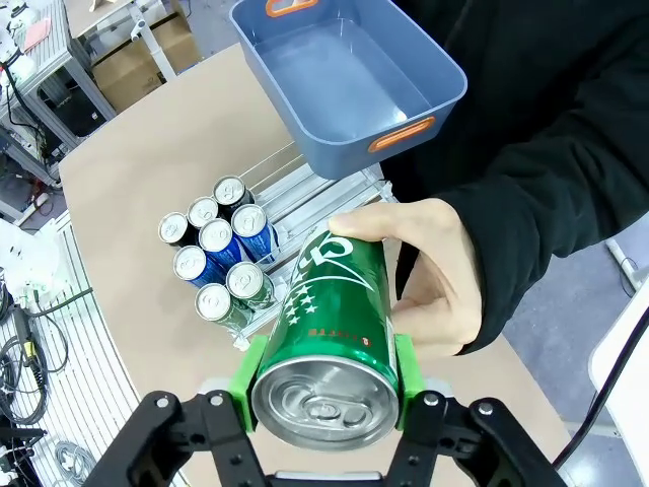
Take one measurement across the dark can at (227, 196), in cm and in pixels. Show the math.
Actual span ≈ 4.9 cm
Edge pixels: (219, 203), (244, 185)
Apparent span = √((244 − 219)² + (203 − 185)²) = 31 px
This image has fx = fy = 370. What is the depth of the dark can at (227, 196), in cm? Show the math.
Depth = focal length × actual span ÷ apparent span = 370 × 4.9 ÷ 31 = 58.5 cm
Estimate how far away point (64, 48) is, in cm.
116.8
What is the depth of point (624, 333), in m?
0.551
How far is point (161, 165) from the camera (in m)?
0.730
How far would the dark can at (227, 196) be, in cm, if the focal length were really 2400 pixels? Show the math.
Depth = focal length × actual span ÷ apparent span = 2400 × 4.9 ÷ 31 = 379.4 cm
